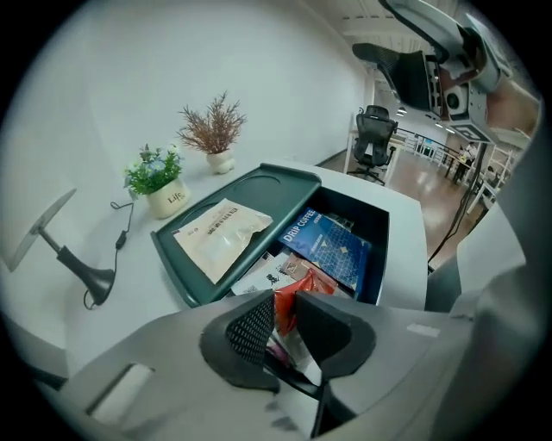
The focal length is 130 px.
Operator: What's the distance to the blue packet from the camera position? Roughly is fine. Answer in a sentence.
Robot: The camera is 16 centimeters from the blue packet.
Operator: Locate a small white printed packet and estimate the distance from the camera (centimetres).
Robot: (261, 278), 13 centimeters
